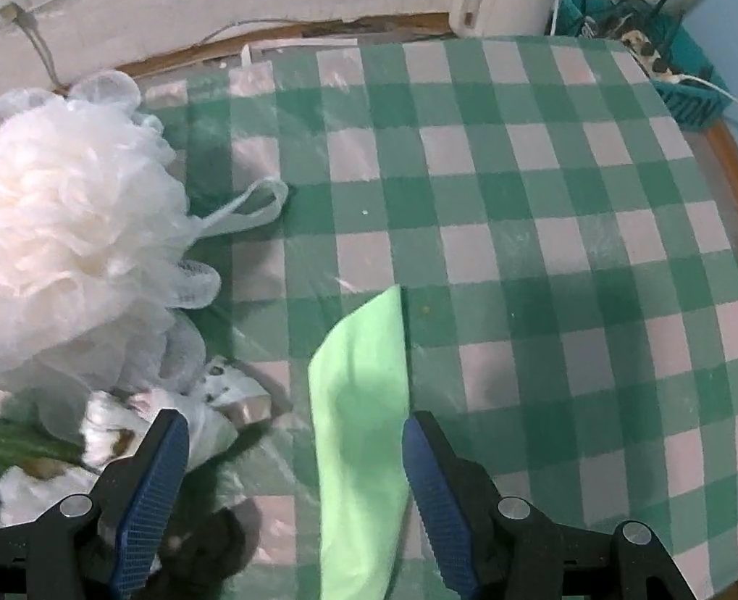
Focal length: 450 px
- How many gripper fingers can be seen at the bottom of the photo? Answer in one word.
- Two
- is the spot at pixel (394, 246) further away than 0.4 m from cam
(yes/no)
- No
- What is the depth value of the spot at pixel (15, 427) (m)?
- About 0.188 m
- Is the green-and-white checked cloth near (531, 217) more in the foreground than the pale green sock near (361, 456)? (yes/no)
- No
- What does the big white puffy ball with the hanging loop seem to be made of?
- Soft plastic mesh
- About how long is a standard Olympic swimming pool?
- 50 metres
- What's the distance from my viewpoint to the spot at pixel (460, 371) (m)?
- About 0.229 m
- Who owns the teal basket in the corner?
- The photo doesn't show who owns the basket.
